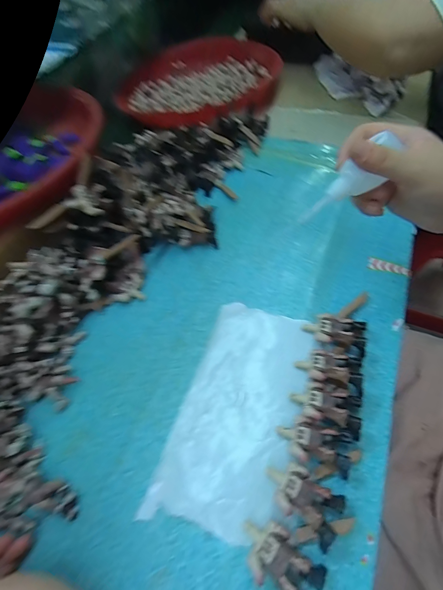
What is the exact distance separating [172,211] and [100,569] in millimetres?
338

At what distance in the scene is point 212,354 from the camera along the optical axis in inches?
11.50

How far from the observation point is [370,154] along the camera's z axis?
0.723 feet

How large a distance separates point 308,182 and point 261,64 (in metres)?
0.319

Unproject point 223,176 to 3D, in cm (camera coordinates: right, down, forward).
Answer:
(0.3, -17.5, 41.9)

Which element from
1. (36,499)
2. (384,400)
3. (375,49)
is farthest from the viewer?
(375,49)

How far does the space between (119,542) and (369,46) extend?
26.80 inches

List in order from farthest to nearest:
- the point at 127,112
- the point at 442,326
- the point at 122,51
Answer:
the point at 122,51, the point at 442,326, the point at 127,112

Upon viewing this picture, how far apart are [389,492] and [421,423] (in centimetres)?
9.2

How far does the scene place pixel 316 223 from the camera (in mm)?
375

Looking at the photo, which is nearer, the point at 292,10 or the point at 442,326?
the point at 292,10

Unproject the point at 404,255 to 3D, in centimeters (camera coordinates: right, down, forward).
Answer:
(21.9, -4.7, 34.2)

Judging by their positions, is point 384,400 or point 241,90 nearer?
point 384,400

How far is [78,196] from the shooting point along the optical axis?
0.309 meters

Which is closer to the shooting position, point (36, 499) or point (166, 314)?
point (36, 499)

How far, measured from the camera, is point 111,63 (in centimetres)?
118.2

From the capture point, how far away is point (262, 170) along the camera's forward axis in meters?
0.435

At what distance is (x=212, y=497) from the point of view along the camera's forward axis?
0.232 m

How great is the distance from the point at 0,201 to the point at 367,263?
1.424 feet

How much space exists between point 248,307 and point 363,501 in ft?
0.640

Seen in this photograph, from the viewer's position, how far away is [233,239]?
1.212 ft

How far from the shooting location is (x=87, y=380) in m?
0.285

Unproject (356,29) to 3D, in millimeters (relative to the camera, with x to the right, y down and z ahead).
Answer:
(207, -409, 440)
